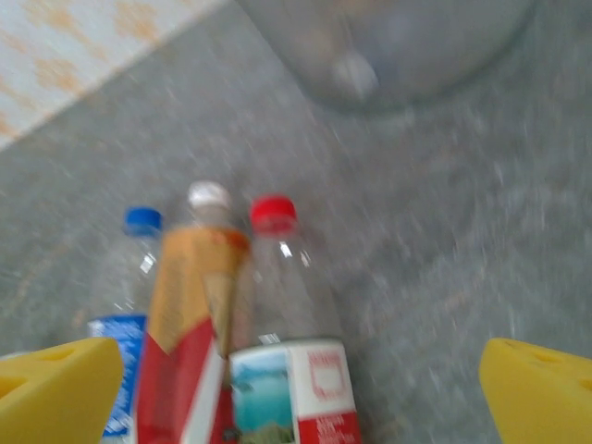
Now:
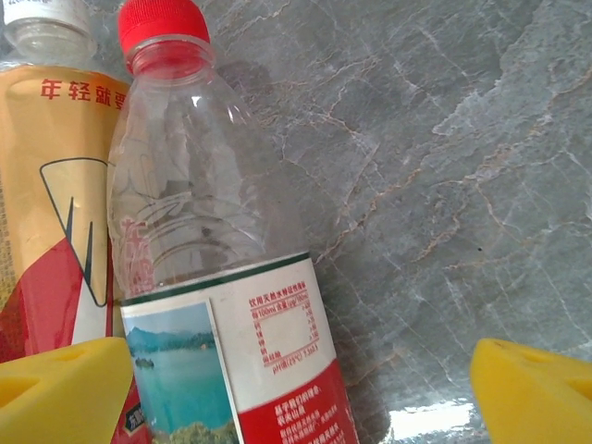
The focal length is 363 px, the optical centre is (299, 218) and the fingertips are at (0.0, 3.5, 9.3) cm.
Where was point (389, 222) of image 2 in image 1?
[394, 330]
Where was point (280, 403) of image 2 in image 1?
[320, 418]
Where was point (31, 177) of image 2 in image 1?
[199, 281]
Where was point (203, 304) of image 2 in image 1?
[283, 354]
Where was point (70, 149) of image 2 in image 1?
[219, 269]
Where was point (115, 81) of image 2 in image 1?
[242, 236]
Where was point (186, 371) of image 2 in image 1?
[270, 389]
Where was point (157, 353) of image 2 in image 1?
[253, 380]
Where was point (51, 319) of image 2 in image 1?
[196, 359]
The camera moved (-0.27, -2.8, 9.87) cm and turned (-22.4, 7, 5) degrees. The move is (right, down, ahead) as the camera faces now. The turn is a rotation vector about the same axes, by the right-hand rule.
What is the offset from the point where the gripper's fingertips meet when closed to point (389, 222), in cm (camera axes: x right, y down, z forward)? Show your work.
Match in image 1: (394, 330)
Lens distortion: small
With the camera's turn undone = (394, 330) rotated by (22.4, -7, -5) degrees = (348, 178)
Parallax in y = 178 - 222 = -44 px
Pixels from centre = 178 - 218 = -40 px
Depth = (focal length * move down - pixels from centre * move ahead) / parallax = (363 * (-2.8) - (-40) * 9.87) / (-44) = (-1016.4 - (-394.8)) / (-44) = -621.6 / (-44) = 14.1 cm
Right of the camera = (x - centre x) * depth / focal length = (389 - 299) * 14.1 / 363 = 3.5 cm
Down from the camera = (y - centre y) * depth / focal length = (222 - 218) * 14.1 / 363 = 0.2 cm
Offset = (right, down, depth) - fingertips = (3.5, 0.2, 14.1) - (0.0, 3.5, 9.3) = (3.5, -3.3, 4.8) cm
Between the fingers? no
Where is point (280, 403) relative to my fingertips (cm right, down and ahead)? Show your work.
Match in image 1: (320, 418)
Lens distortion: small
With the camera's turn undone = (320, 418) rotated by (22.4, -7, -5) degrees = (285, 259)
Parallax in y = 259 - 403 = -144 px
Pixels from centre = 259 - 218 = 41 px
Depth = (focal length * move down - pixels from centre * move ahead) / parallax = (363 * (-2.8) - 41 * 9.87) / (-144) = (-1016.4 - 404.67) / (-144) = -1421.07 / (-144) = 9.9 cm
Right of the camera = (x - centre x) * depth / focal length = (280 - 299) * 9.9 / 363 = -0.5 cm
Down from the camera = (y - centre y) * depth / focal length = (403 - 218) * 9.9 / 363 = 5.0 cm
Offset = (right, down, depth) - fingertips = (-0.5, 5.0, 9.9) - (0.0, 3.5, 9.3) = (-0.5, 1.5, 0.6) cm
Between the fingers? maybe
